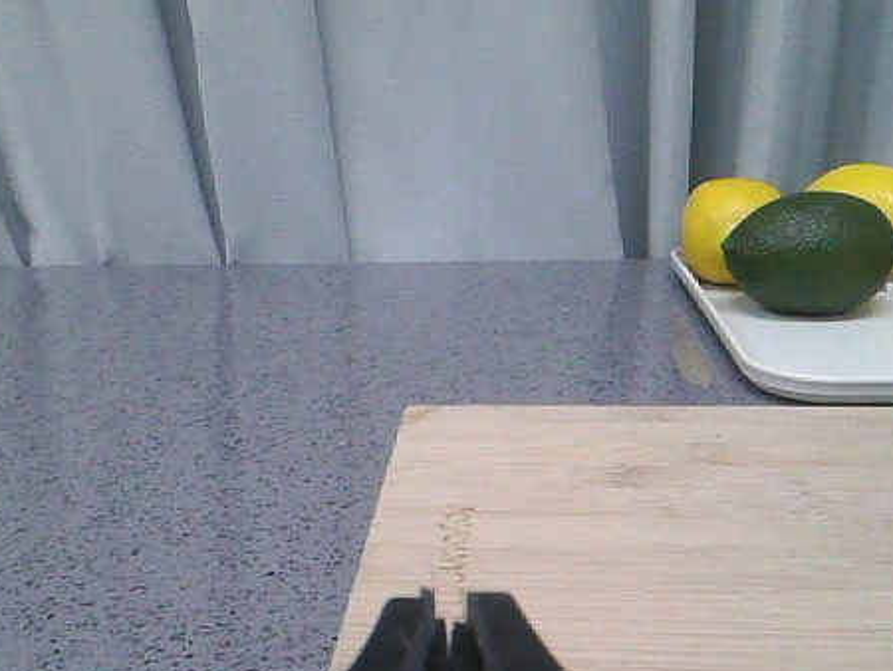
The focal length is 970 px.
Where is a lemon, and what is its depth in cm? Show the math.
Location: (717, 203)
Opposite edges: (694, 270), (743, 179)
Apparent size = sqrt((743 - 694)^2 + (270 - 179)^2) = 103 px
True size ≈ 5.8 cm
Distance from the camera = focal length * true size / apparent size = 970 * 5.8 / 103 = 54.6 cm
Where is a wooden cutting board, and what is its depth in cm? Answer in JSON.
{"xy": [818, 604], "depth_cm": 24.7}
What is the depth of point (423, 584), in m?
0.260
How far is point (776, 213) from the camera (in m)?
0.504
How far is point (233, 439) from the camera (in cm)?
39.5
